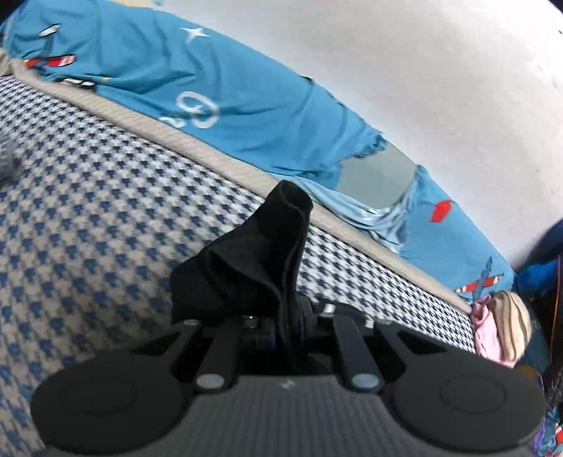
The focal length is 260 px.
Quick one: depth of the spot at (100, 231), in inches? 8.4 inches
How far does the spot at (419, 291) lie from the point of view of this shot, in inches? 19.2 inches
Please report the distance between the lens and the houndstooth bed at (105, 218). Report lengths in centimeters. 22.5 centimeters
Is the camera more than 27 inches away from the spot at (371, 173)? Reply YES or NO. NO
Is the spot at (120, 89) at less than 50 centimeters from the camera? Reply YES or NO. YES
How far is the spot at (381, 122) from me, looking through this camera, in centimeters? 44.0 centimeters
